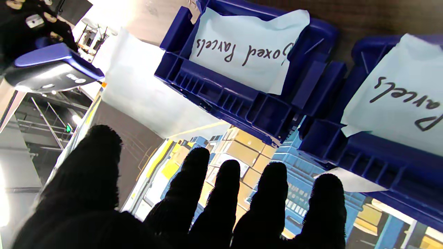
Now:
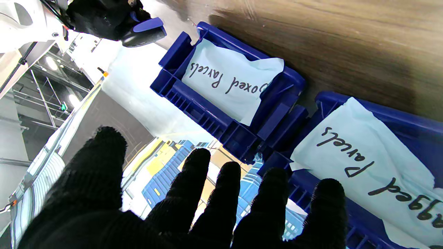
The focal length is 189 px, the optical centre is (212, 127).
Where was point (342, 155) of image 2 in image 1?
[407, 107]
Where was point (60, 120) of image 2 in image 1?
[67, 141]
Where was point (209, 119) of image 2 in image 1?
[230, 97]
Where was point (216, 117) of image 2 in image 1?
[237, 93]
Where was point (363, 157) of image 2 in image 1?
[437, 103]
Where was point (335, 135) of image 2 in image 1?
[391, 85]
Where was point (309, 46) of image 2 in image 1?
out of view
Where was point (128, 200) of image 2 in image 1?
[148, 208]
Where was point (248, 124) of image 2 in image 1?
[279, 93]
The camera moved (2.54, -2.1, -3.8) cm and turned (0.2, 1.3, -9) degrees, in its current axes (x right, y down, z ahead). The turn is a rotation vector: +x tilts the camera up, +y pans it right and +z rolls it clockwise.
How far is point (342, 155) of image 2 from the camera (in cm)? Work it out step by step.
In image 1: (407, 107)
Lens distortion: small
Corrected for the turn = (407, 107) rotated by (-0.2, -1.3, 9) degrees = (399, 138)
Shift in x = 399 - 342 = 57 px
Pixels from centre = 399 - 212 = 187 px
Depth = (focal length × move right - pixels from centre × move ahead) / shift = (189 × 2.54 - 187 × (-3.8)) / 57 = (480.06 - (-710.6)) / 57 = 1190.66 / 57 = 20.9 cm
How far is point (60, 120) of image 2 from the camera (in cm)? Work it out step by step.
In image 1: (67, 141)
Lens distortion: small
Corrected for the turn = (67, 141) rotated by (-0.2, -1.3, 9) degrees = (60, 118)
Shift in y = 118 - 120 = -2 px, too small to triangulate
Depth by eye ≈ 354.2 cm
